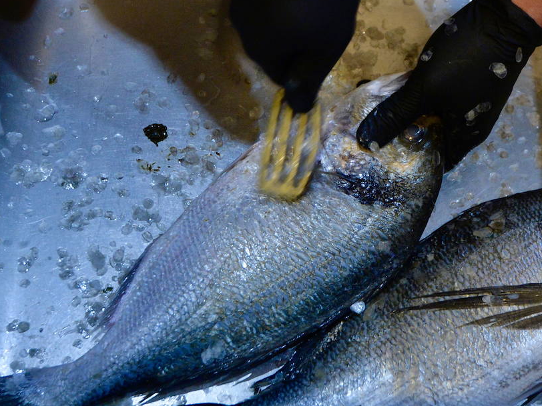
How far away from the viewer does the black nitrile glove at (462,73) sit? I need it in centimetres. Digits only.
44.0
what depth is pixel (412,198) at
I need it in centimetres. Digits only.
45.1
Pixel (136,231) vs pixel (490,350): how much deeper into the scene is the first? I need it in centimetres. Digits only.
7.9
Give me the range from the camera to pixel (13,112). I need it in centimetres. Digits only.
51.3
